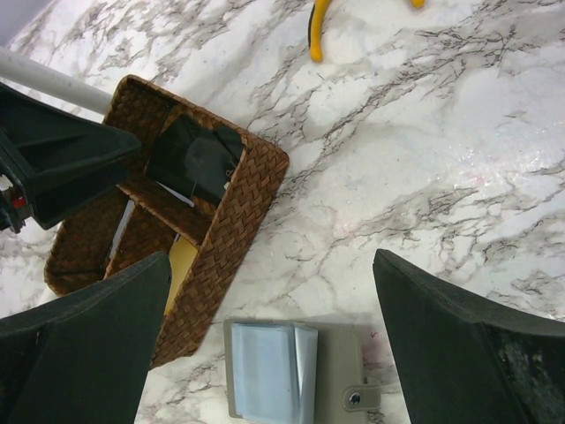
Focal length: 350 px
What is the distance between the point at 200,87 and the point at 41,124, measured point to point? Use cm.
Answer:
approx 22.6 cm
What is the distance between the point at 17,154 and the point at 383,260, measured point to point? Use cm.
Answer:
approx 21.3 cm
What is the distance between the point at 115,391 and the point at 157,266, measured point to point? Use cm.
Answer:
approx 4.5 cm
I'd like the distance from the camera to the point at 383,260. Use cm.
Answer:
It's 13.6 cm away.
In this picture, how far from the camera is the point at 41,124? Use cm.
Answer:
22.6 cm.
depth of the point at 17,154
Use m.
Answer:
0.201 m, roughly.
